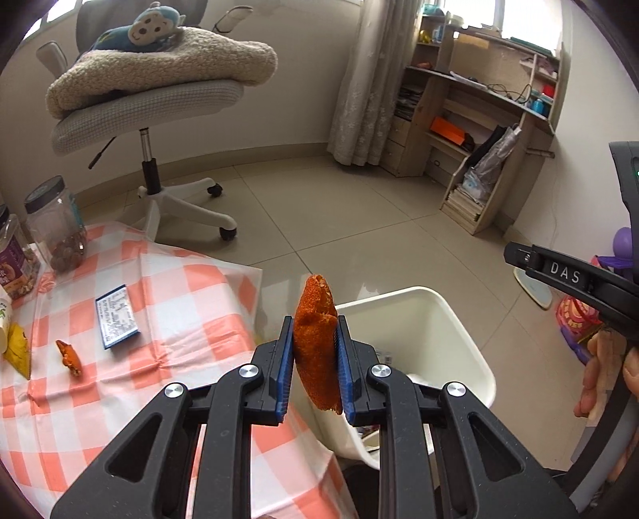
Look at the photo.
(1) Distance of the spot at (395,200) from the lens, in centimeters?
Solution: I'd say 116.9 centimeters.
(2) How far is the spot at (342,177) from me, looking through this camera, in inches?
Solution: Somewhere near 49.6 inches.
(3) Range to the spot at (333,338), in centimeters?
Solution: Maybe 10.1 centimeters.
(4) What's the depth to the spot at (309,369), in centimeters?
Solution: About 9.8 centimeters.
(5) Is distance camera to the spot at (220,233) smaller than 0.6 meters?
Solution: No
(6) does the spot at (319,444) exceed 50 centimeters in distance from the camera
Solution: No
